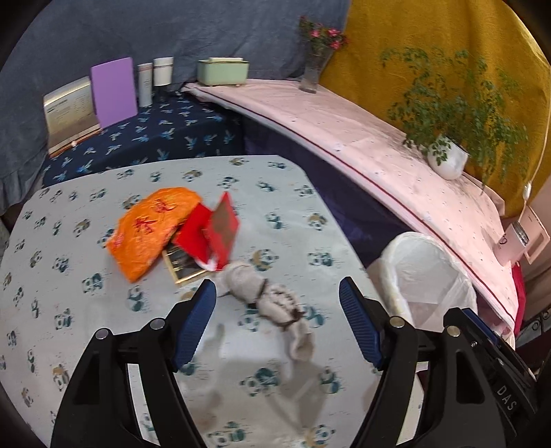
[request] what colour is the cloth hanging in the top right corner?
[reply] It's mustard yellow.
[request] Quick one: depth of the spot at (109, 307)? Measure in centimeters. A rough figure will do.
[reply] 17
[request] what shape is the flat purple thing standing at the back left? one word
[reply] rectangular
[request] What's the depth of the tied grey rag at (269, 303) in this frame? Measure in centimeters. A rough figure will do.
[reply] 19
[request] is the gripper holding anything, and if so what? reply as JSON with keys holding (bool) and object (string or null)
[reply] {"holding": false, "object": null}
